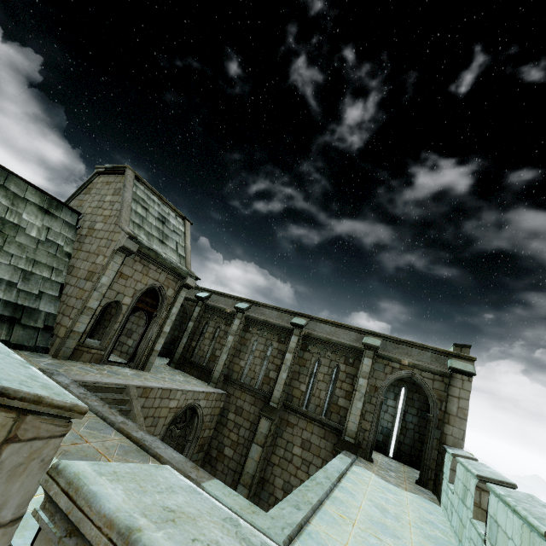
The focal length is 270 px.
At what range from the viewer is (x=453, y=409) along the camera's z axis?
10.5 meters

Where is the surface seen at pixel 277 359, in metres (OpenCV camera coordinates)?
(0.25, 4.61, 14.52)

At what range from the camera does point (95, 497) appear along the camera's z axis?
90 cm

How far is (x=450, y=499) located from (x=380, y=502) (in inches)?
87.0

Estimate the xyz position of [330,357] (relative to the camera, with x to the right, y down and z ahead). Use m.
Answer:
(2.86, 4.21, 13.54)

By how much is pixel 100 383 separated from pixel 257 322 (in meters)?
8.50

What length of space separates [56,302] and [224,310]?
836cm

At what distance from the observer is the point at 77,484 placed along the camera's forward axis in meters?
0.94

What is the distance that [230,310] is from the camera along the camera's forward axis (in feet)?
54.3

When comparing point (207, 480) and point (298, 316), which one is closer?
point (207, 480)

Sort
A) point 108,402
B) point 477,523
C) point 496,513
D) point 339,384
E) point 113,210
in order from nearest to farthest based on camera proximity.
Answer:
point 496,513, point 477,523, point 108,402, point 113,210, point 339,384

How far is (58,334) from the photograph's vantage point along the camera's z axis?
9680 mm

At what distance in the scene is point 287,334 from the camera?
1485cm

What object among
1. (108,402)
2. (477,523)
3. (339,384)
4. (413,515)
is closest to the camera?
(477,523)

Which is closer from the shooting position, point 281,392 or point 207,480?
point 207,480

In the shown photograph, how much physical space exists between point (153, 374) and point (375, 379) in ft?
33.0

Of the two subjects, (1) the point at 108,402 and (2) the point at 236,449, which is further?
(2) the point at 236,449

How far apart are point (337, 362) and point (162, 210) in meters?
11.8

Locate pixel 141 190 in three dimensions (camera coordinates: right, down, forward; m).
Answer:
(-6.33, -3.96, 13.12)

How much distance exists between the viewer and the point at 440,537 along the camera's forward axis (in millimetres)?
6285

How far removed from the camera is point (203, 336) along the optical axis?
666 inches

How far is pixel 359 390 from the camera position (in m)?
12.1

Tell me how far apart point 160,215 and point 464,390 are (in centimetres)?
1549
